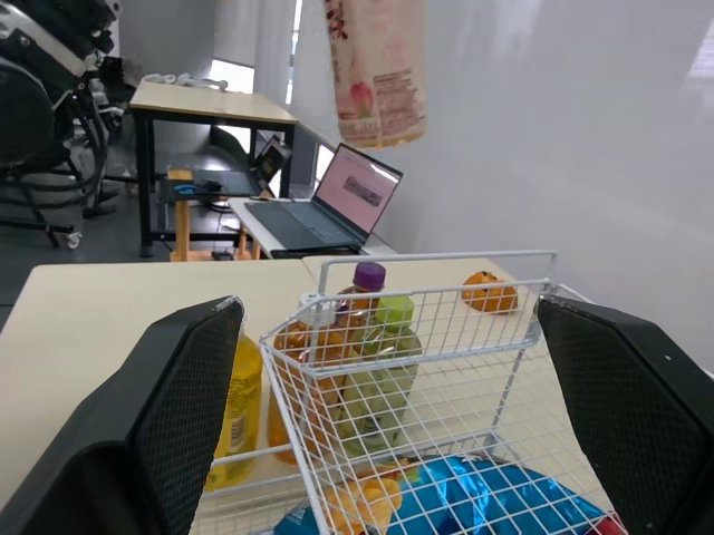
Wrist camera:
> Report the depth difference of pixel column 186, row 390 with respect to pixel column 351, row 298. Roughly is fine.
Around -18 centimetres
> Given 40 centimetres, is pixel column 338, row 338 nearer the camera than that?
Yes
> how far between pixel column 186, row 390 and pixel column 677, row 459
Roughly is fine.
Around 7 centimetres
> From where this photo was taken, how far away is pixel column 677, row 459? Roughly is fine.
Around 6 centimetres
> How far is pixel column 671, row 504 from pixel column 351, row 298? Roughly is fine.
Around 20 centimetres
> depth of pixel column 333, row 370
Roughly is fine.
Around 27 centimetres
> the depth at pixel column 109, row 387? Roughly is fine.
Around 6 centimetres
